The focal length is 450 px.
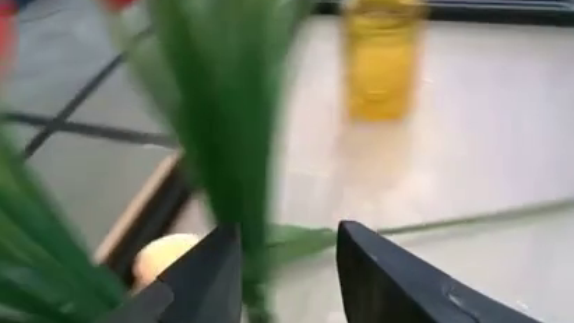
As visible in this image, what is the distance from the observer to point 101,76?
2.08 metres

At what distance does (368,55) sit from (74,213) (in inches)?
53.43

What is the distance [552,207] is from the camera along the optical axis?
1.088 ft

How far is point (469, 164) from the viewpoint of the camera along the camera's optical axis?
1.210 ft

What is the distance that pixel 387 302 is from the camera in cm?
7.8

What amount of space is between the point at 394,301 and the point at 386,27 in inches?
12.72

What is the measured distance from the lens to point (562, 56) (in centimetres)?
46.2

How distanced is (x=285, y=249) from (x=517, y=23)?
386 millimetres

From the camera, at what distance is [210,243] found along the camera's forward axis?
90mm

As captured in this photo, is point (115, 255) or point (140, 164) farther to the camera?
point (140, 164)

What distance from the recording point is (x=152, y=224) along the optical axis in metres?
0.33

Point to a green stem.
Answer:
(246,245)

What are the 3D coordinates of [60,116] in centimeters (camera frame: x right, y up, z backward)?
(-97.4, 19.2, -186.7)

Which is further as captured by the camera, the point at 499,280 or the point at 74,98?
the point at 74,98

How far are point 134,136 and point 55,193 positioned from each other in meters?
0.36

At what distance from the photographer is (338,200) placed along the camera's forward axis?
35.3cm

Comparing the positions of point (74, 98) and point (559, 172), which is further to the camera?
point (74, 98)

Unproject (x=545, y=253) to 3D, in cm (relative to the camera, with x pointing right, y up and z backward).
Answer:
(16.6, -6.0, -30.6)
